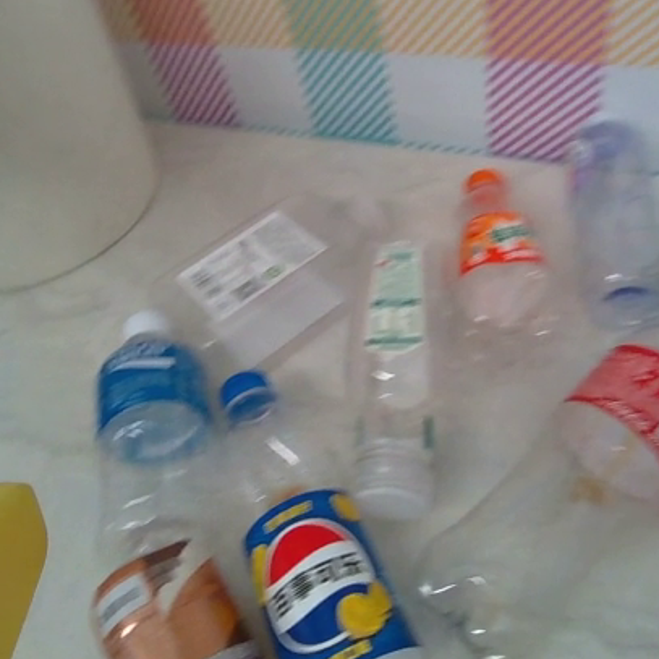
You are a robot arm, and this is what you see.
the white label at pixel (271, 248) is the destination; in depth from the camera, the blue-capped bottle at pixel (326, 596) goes farther
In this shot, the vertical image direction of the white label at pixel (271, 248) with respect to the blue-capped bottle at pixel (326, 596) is up.
